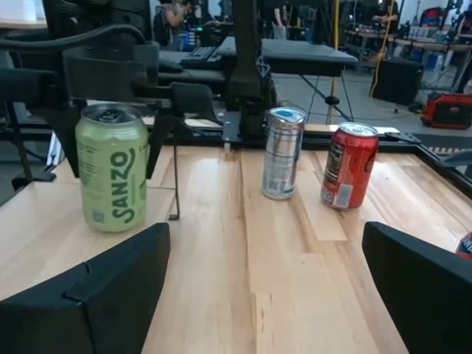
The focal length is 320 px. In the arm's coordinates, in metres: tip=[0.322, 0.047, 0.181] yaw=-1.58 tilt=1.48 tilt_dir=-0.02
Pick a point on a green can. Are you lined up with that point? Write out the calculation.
Green can: at (112, 134)
Where the gripper would land if lowered vertically: below the image
Offset right in the image ≈ -0.123 m
Offset up in the image ≈ 0.184 m
Image right, in the arm's axes = (cos(yaw), sin(yaw)) = (cos(-1.58), sin(-1.58)) = (-0.009, -1.000)
Image up, in the arm's axes = (-sin(yaw), cos(yaw)) = (1.000, -0.009)
Move = offset right × image right + offset up × image up = -0.123 × (-0.009, -1.000) + 0.184 × (1.000, -0.009) = (0.185, 0.121) m
Goal = tip + move = (0.322, 0.047) + (0.185, 0.121) = (0.507, 0.168) m
Length of the move = √(0.185² + 0.121²) = 0.221 m
Lined up (within 0.02 m)? 0.221 ≥ 0.02, so no
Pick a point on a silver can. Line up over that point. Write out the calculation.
Silver can: at (285, 119)
Where the gripper would land if lowered vertically: below the image
Offset right in the image ≈ 0.057 m
Offset up in the image ≈ 0.350 m
Image right, in the arm's axes = (cos(yaw), sin(yaw)) = (cos(-1.58), sin(-1.58)) = (-0.009, -1.000)
Image up, in the arm's axes = (-sin(yaw), cos(yaw)) = (1.000, -0.009)
Move = offset right × image right + offset up × image up = 0.057 × (-0.009, -1.000) + 0.350 × (1.000, -0.009) = (0.349, -0.060) m
Goal = tip + move = (0.322, 0.047) + (0.349, -0.060) = (0.671, -0.013) m
Length of the move = √(0.349² + (-0.060)²) = 0.354 m
Lined up to begin with (within 0.02 m)? 0.354 ≥ 0.02, so no
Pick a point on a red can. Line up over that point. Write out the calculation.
Red can: at (355, 137)
Where the gripper would land if lowered vertically: below the image
Offset right in the image ≈ 0.151 m
Offset up in the image ≈ 0.325 m
Image right, in the arm's axes = (cos(yaw), sin(yaw)) = (cos(-1.58), sin(-1.58)) = (-0.009, -1.000)
Image up, in the arm's axes = (-sin(yaw), cos(yaw)) = (1.000, -0.009)
Move = offset right × image right + offset up × image up = 0.151 × (-0.009, -1.000) + 0.325 × (1.000, -0.009) = (0.324, -0.154) m
Goal = tip + move = (0.322, 0.047) + (0.324, -0.154) = (0.646, -0.107) m
Length of the move = √(0.324² + (-0.154)²) = 0.359 m
Lined up to begin with (within 0.02 m)? 0.359 ≥ 0.02, so no
